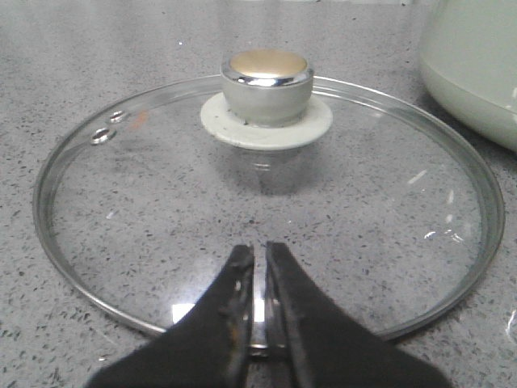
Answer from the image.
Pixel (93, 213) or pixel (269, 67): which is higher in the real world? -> pixel (269, 67)
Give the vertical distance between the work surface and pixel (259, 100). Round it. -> around 5 cm
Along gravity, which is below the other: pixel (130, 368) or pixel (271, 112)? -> pixel (271, 112)
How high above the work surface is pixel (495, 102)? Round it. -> around 4 cm
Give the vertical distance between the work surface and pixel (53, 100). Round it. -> around 0 cm
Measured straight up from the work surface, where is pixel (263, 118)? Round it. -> around 4 cm
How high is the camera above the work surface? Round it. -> around 13 cm
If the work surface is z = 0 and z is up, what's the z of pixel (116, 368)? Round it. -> around 8 cm
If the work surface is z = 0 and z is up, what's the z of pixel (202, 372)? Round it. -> around 8 cm
